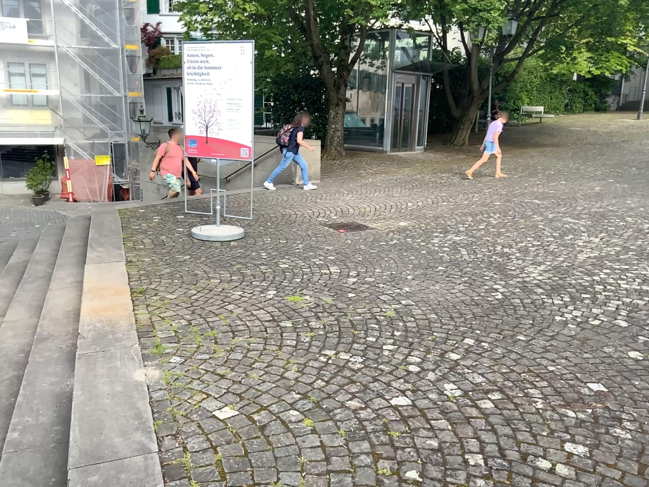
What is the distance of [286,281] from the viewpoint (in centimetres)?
489

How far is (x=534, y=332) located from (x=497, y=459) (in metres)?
1.71

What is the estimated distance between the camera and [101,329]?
3633 mm

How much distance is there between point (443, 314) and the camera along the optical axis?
422 centimetres

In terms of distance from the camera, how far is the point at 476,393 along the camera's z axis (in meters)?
2.98

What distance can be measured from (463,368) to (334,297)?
1486 mm

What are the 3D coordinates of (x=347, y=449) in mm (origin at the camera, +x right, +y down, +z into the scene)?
(127, 923, 2432)

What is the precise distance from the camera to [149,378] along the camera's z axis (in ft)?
9.86

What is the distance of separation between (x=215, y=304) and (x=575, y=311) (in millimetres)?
2828

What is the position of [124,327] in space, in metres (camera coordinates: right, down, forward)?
(-1.34, 0.57, 3.71)

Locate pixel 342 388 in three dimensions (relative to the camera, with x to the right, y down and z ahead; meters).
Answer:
(0.13, 0.80, 2.99)

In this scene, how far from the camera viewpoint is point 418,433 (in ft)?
8.41

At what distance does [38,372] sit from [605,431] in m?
3.22

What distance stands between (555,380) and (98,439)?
247cm

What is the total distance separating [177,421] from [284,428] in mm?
514

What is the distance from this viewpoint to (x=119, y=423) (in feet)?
8.36

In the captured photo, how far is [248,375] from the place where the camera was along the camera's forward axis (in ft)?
10.2

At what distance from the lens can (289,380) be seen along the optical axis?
10.0 feet
